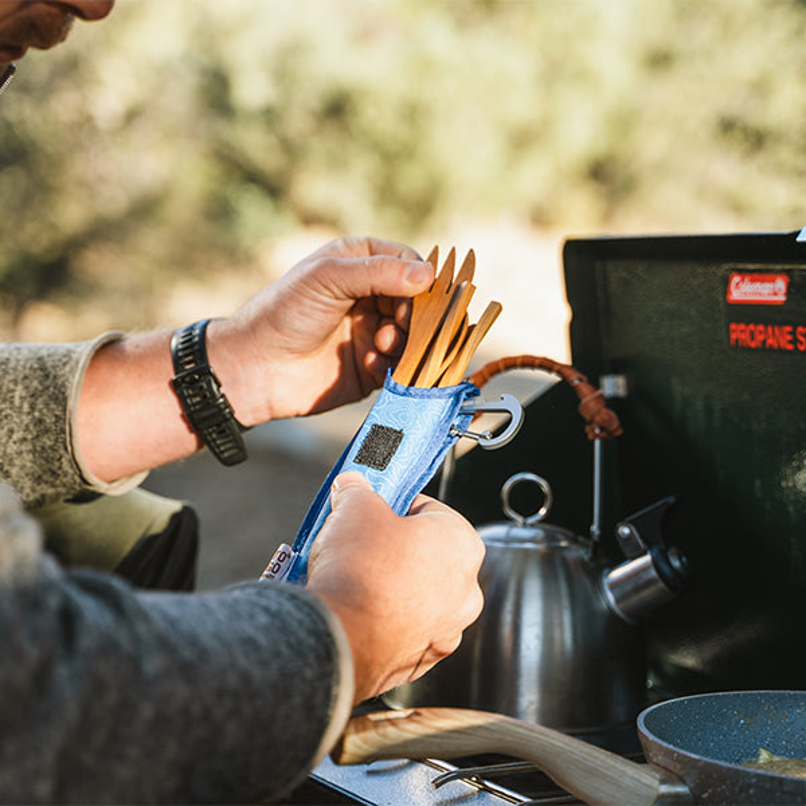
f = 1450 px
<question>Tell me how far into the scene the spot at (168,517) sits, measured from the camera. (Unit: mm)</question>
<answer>around 1188 mm</answer>
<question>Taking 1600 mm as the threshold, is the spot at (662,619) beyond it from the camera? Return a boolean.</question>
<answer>false</answer>
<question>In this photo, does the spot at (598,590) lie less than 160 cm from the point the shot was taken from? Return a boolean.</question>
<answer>true</answer>
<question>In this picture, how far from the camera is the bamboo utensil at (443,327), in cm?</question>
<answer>around 90.8 cm</answer>
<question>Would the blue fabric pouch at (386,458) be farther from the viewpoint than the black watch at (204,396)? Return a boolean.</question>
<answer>false</answer>
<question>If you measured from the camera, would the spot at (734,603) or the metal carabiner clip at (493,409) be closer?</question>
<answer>the metal carabiner clip at (493,409)</answer>
